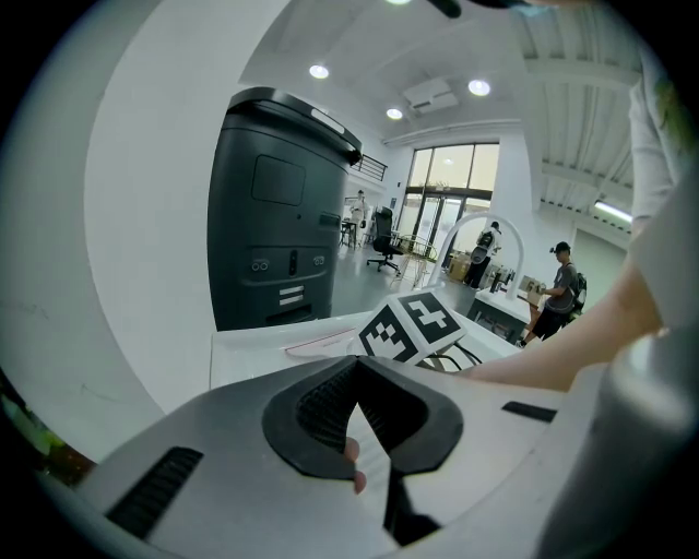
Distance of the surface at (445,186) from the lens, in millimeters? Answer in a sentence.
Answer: The surface at (445,186) is at a depth of 4230 millimeters.
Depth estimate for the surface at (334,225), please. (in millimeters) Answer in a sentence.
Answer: The range from the camera to the surface at (334,225) is 626 millimeters.
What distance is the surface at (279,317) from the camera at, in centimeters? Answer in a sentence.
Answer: From the viewpoint of this photo, the surface at (279,317) is 56.4 centimeters away.
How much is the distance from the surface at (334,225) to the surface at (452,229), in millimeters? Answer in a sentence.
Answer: The estimated distance from the surface at (452,229) to the surface at (334,225) is 424 millimeters.
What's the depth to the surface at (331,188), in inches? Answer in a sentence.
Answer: The surface at (331,188) is at a depth of 21.4 inches.
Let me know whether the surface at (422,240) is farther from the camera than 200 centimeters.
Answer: Yes
